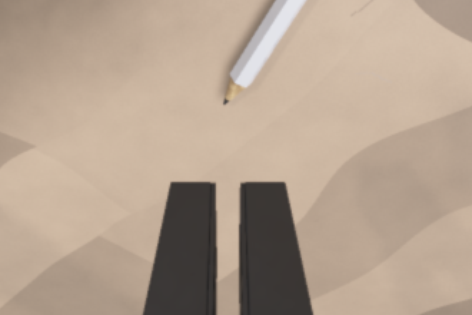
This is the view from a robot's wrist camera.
right shift needed to reach pixel (351, 238)?
yes
Determine how far the end effector tips are from pixel (301, 0).
107 mm
how far ahead of the gripper tips is pixel (351, 238) along its axis
113 mm
